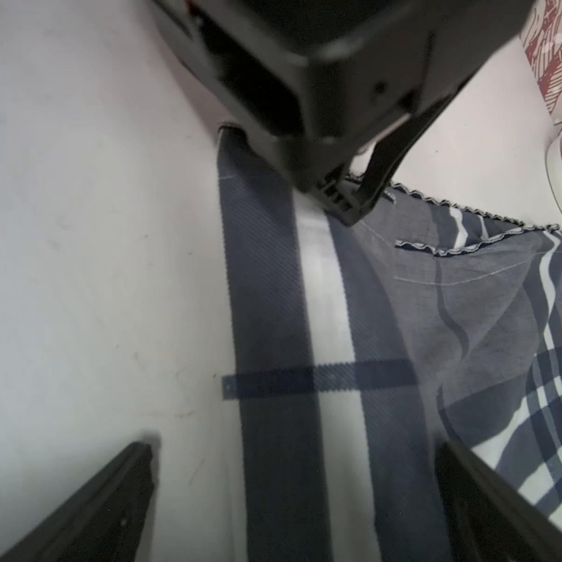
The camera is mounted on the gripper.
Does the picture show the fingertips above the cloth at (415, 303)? No.
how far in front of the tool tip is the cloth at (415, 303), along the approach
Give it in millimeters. About 84 millimeters.
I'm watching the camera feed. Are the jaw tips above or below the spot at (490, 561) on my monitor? The jaw tips appear above the spot at (490, 561) in the image.
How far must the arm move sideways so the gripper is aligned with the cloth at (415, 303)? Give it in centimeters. Roughly 6.6 centimeters to the right.
